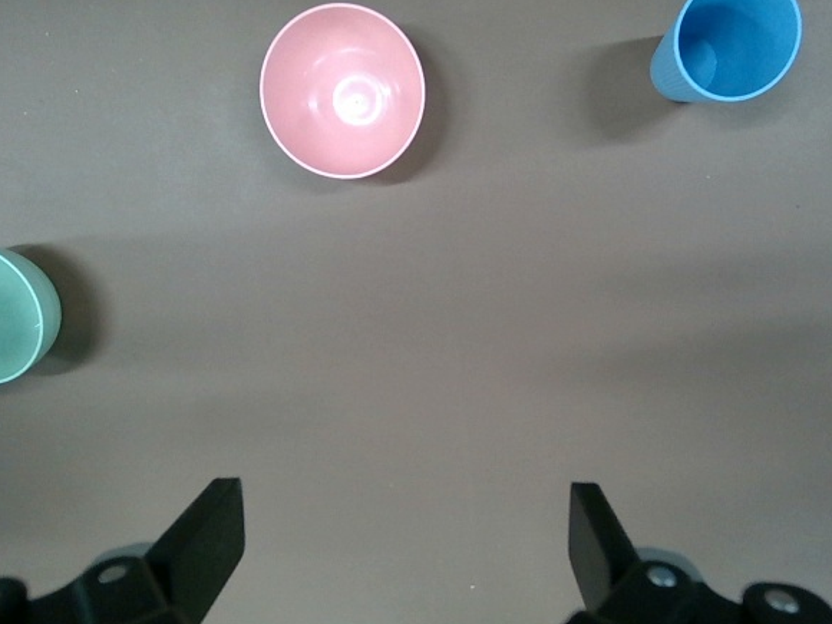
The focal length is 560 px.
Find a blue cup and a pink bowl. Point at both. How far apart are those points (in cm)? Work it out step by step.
Blue cup: at (733, 42), depth ≈ 43.5 cm
Pink bowl: at (340, 78), depth ≈ 48.1 cm
Difference in the image plane ≈ 31.9 cm
Depth difference = 48.1 - 43.5 = 4.6 cm
Distance = √(difference in the image plane² + depth difference²) = √(31.9² + 4.6²) = 32.2 cm
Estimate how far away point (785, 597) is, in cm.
9.5
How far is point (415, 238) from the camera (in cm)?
51.8
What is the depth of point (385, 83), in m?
0.48
